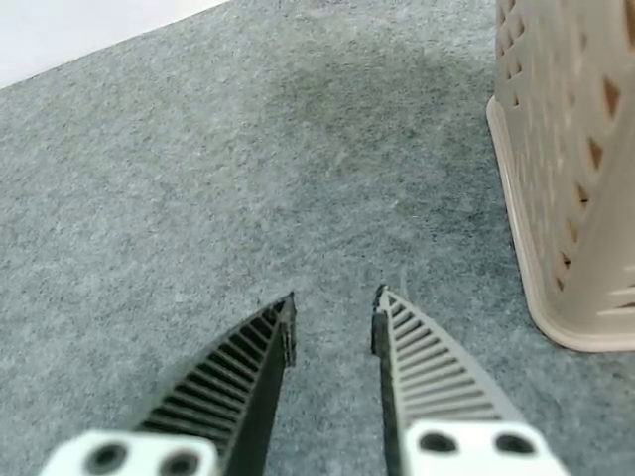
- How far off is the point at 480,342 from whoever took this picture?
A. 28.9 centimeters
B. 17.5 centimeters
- B.
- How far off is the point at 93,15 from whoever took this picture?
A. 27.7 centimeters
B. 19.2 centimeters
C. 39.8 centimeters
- C.
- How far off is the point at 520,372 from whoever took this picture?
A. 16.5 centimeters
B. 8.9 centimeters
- A.
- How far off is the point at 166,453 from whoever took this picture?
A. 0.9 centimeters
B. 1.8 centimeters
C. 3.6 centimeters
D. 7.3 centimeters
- D.
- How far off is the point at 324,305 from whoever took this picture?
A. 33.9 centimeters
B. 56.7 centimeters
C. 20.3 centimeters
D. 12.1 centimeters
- C.
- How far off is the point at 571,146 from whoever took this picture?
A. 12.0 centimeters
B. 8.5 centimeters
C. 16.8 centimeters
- A.
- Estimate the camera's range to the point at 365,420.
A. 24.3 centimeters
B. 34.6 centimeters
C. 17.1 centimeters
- C.
